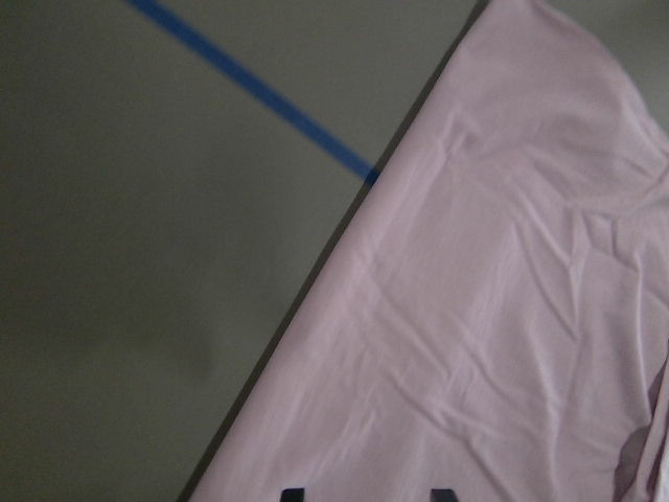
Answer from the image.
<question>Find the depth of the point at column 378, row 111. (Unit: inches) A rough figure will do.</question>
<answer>about 10 inches</answer>
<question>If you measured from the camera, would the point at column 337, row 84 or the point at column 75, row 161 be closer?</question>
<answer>the point at column 75, row 161</answer>
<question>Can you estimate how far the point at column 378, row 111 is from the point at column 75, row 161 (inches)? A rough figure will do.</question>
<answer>about 6 inches</answer>
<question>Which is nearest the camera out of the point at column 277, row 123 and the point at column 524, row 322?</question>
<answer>the point at column 277, row 123</answer>
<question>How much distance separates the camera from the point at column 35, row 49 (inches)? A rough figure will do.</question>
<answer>about 8 inches</answer>
